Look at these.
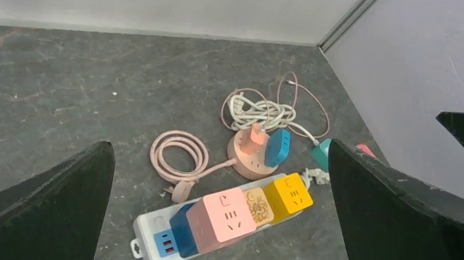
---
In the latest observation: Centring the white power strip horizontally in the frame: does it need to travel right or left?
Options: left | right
right
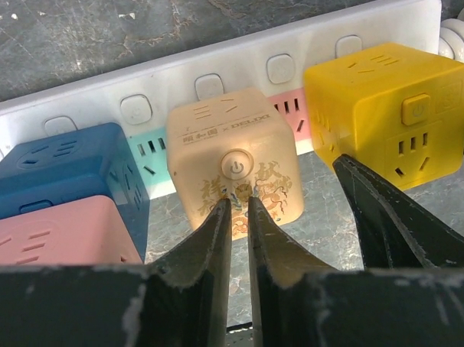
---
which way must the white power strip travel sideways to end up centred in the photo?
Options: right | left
right
